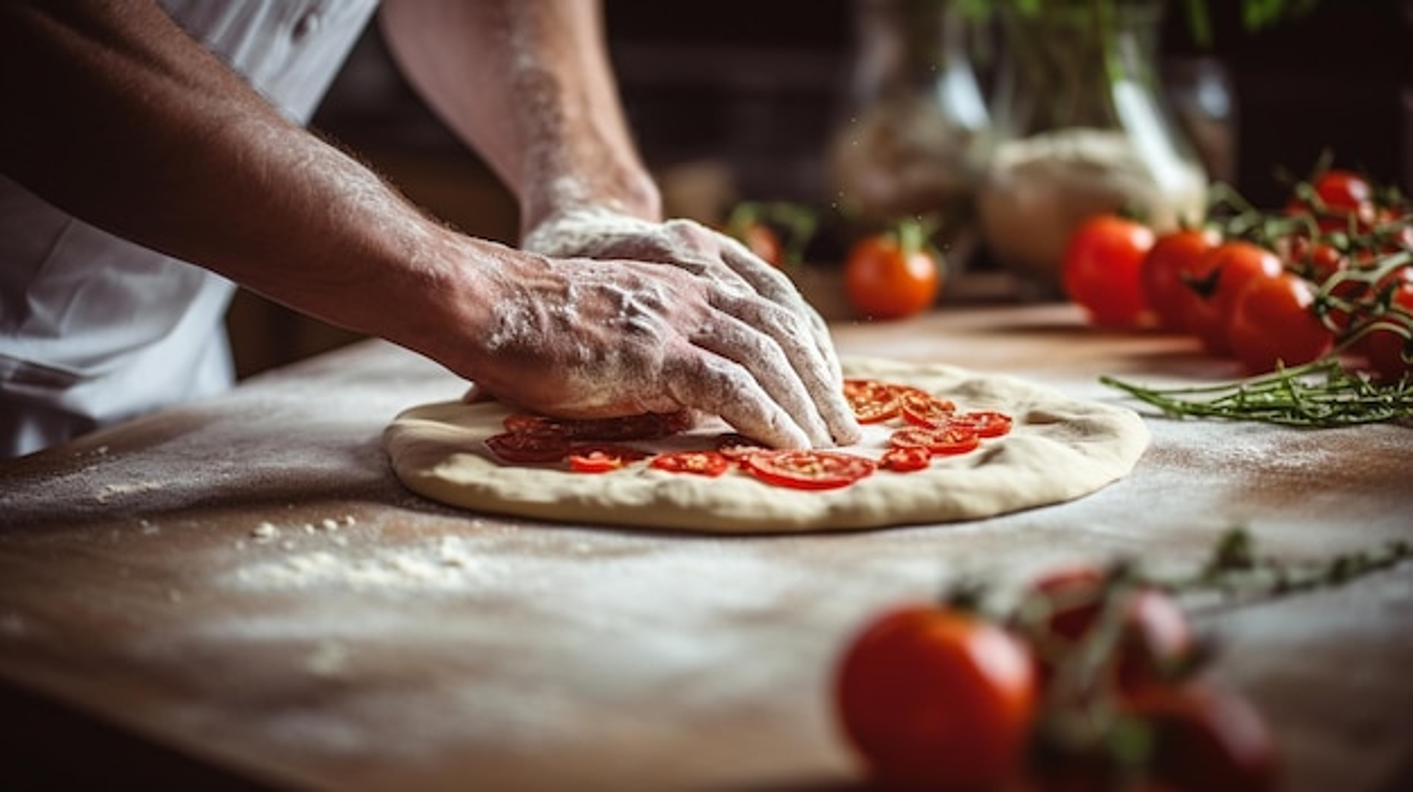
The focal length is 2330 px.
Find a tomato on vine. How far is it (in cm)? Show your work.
Location: (1107, 269)
Endpoints: (1104, 215), (1111, 326)
Apparent span = sqrt((1111 - 1104)^2 + (326 - 215)^2) = 111 px
True span: about 6.5 cm
Depth = focal length * true span / apparent span = 2330 * 6.5 / 111 = 136.4 cm
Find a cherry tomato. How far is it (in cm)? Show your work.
Location: (1084, 612)
Endpoints: (1030, 605), (1190, 646)
Apparent span = sqrt((1190 - 1030)^2 + (646 - 605)^2) = 165 px
True span: about 5.2 cm
Depth = focal length * true span / apparent span = 2330 * 5.2 / 165 = 73.4 cm
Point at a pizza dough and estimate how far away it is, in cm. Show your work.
Location: (743, 502)
Endpoints: (405, 481), (1143, 447)
Apparent span = sqrt((1143 - 405)^2 + (481 - 447)^2) = 739 px
True span: about 30.6 cm
Depth = focal length * true span / apparent span = 2330 * 30.6 / 739 = 96.5 cm
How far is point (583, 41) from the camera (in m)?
1.313
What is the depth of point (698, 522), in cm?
93.1
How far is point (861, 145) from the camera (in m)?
1.580
